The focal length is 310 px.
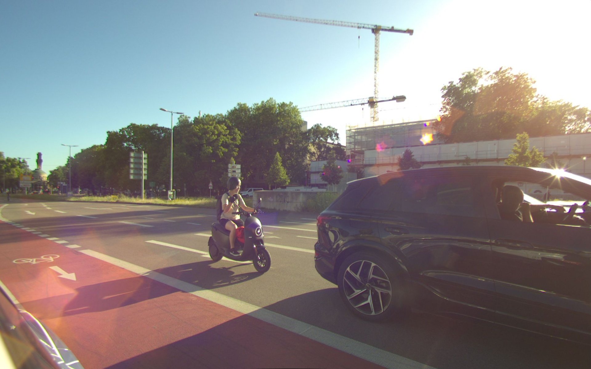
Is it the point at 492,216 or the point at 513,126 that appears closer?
the point at 492,216

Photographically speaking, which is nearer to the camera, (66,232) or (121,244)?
(121,244)

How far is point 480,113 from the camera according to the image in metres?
49.3

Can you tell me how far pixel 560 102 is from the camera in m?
54.3

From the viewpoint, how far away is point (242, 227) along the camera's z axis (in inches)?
231

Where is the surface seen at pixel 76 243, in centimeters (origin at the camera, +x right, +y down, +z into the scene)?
(-594, 162, 849)

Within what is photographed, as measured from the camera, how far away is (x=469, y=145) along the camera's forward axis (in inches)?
1736

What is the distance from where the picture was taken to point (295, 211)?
16.6m

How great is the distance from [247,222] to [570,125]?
6653 cm

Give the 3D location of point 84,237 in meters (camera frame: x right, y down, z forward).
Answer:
(-6.45, 1.65, 9.59)

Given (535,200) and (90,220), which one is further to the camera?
(90,220)

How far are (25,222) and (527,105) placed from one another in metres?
57.9

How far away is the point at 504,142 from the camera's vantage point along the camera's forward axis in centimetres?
4159

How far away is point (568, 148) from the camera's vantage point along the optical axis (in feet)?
123

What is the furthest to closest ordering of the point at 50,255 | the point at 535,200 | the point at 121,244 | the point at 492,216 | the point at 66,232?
the point at 66,232 → the point at 121,244 → the point at 50,255 → the point at 535,200 → the point at 492,216

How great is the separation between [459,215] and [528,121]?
61.4 metres

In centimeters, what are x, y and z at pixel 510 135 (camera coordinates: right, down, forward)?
(3515, -748, 4921)

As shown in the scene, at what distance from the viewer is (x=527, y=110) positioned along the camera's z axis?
4529 centimetres

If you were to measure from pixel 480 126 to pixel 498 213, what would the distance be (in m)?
61.6

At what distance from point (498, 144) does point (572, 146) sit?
747cm

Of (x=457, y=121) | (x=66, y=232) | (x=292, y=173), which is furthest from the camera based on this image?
(x=292, y=173)

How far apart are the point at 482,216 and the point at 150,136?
83.1m

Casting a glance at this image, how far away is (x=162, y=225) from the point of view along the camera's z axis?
41.3 feet
